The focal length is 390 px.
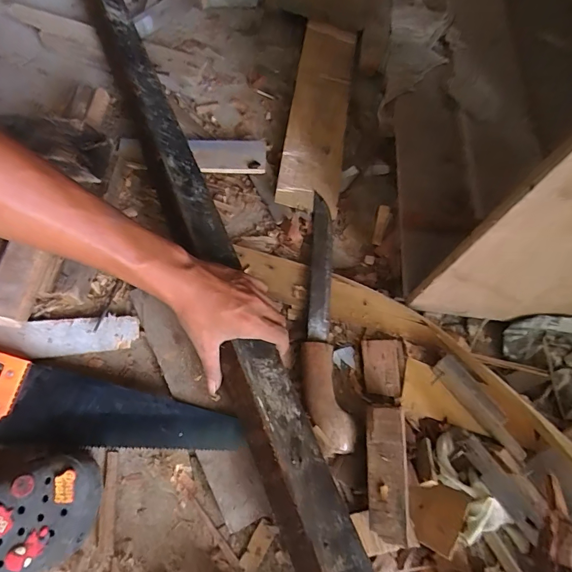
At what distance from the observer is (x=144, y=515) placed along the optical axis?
0.428 metres

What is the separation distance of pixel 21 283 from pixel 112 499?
27.2 cm

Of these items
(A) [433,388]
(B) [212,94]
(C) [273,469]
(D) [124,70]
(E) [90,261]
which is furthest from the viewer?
(B) [212,94]

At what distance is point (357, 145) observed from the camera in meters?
0.666

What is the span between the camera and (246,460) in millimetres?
432

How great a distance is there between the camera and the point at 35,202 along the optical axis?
0.913 ft

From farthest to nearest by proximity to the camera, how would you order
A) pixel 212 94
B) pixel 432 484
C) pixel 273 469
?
pixel 212 94
pixel 432 484
pixel 273 469

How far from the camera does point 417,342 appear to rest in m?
0.548

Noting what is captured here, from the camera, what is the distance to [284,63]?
0.748 metres

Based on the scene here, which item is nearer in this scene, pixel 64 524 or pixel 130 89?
pixel 64 524

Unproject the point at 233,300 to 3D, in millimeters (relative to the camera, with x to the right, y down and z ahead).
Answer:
(-54, 14, 386)

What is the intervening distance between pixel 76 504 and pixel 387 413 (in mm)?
348

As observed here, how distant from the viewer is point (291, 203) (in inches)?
23.67

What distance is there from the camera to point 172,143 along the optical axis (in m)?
0.532

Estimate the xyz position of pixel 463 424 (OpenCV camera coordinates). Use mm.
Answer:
(210, 166, 493)

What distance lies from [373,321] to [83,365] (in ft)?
1.283

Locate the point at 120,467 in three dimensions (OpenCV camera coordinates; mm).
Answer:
(-197, 214, 443)

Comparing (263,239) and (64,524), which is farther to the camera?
(263,239)

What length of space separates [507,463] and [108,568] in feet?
1.500

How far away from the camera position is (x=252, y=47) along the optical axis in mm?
770

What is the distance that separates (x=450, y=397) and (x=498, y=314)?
0.129m

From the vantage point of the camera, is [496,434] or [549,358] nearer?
[496,434]

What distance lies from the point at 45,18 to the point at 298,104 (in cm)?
50.7
